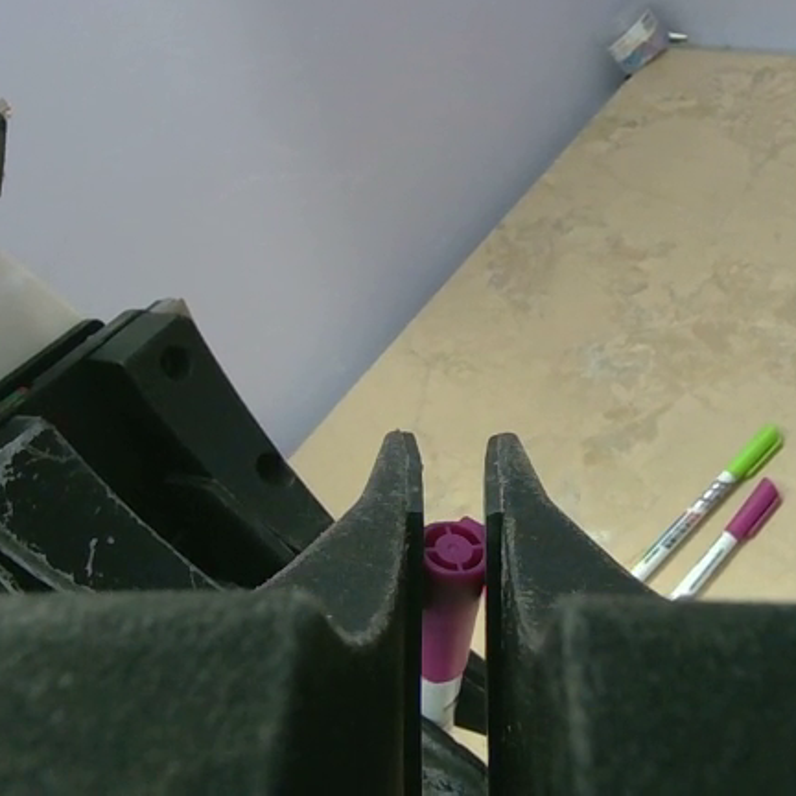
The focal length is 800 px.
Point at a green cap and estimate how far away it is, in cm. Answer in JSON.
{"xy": [763, 446], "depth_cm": 50.1}
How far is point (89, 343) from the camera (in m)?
0.172
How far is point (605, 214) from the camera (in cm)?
72.4
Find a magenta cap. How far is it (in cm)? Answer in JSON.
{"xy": [758, 509], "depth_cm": 47.8}
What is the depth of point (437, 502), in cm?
10.6
